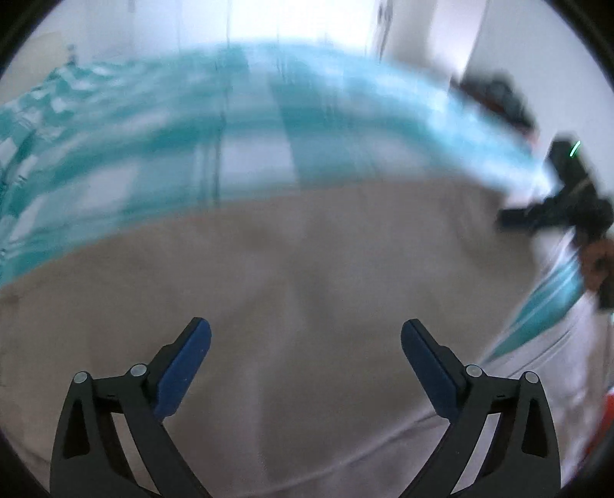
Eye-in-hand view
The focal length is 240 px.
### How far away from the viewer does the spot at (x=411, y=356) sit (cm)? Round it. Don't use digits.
Nine centimetres

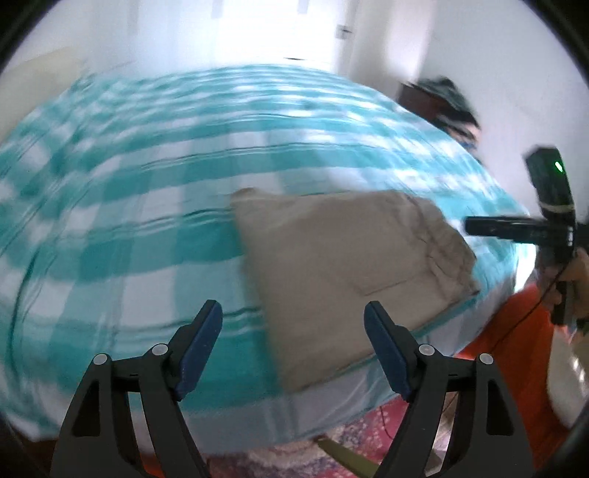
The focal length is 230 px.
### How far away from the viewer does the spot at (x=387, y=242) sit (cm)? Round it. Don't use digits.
Twenty-eight centimetres

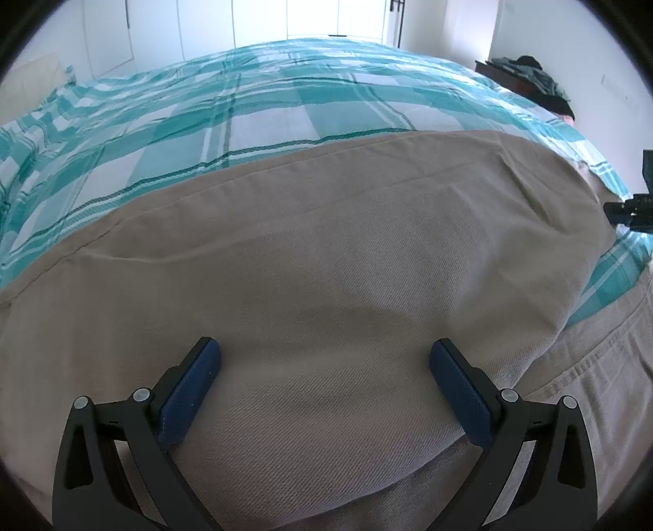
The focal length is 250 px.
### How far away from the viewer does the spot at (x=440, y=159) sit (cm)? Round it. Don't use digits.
Seventeen centimetres

